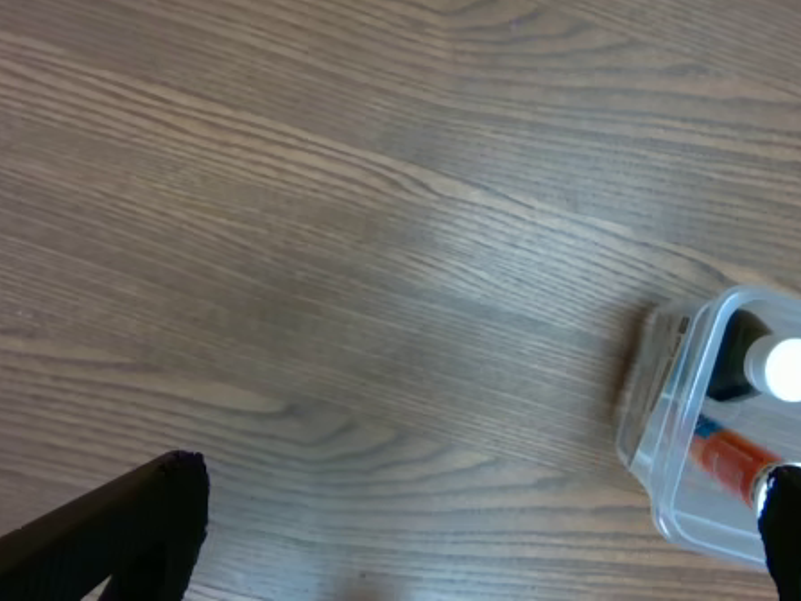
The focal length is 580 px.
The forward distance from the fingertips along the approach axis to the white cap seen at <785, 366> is 152 millimeters.
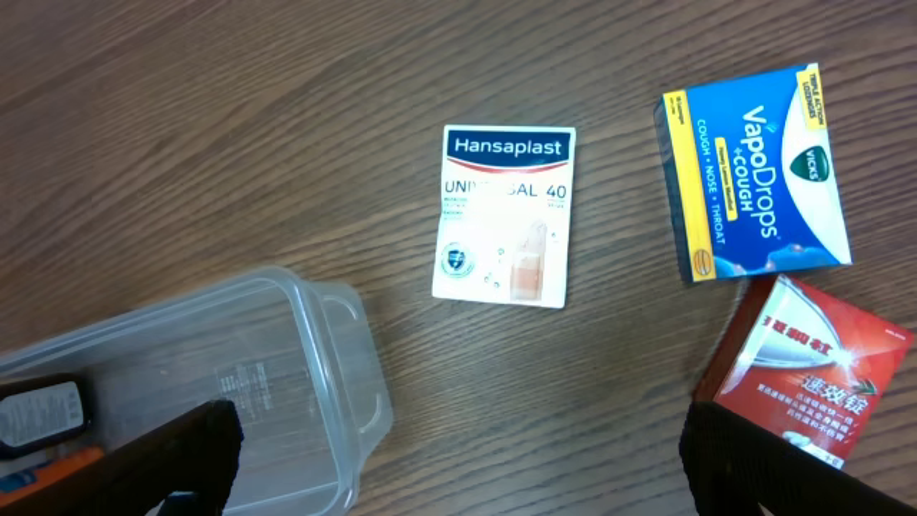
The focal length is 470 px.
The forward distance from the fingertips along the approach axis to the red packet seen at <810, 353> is 134 millimeters.
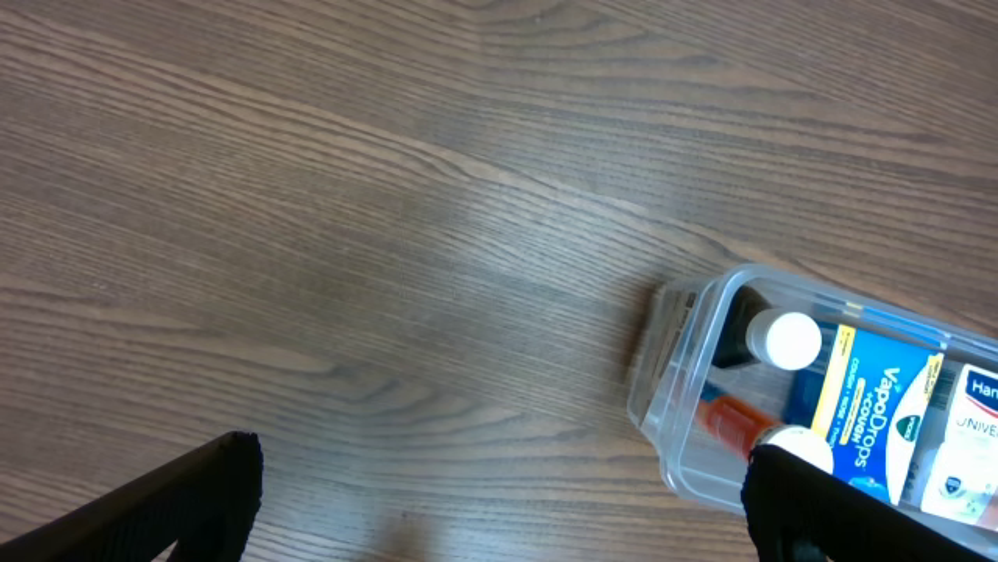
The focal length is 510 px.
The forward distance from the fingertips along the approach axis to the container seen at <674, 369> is 163 millimeters.
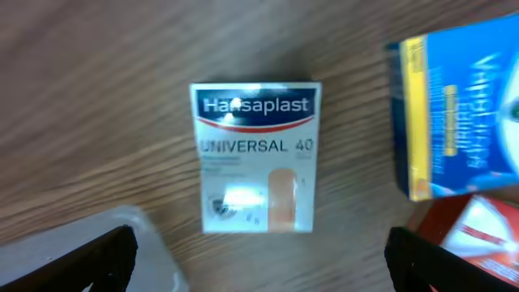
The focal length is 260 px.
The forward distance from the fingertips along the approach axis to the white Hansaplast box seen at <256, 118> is 83 millimeters.
